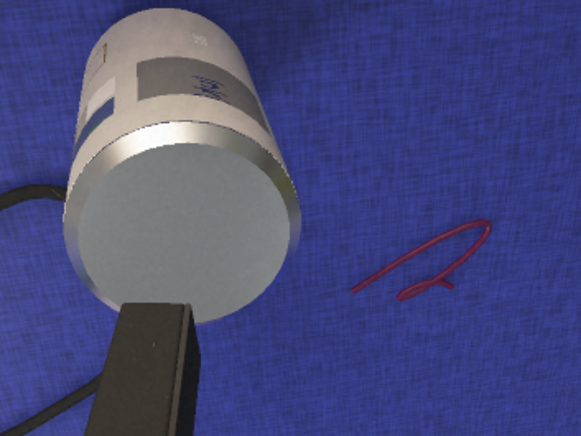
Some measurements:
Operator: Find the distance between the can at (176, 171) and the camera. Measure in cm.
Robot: about 20.1 cm
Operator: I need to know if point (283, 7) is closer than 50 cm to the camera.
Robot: yes
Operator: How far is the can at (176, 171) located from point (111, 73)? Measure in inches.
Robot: about 2.5 in
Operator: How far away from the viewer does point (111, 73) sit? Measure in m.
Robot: about 0.247 m
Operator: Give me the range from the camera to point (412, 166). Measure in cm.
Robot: about 35.4 cm
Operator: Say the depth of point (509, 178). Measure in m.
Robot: about 0.366 m
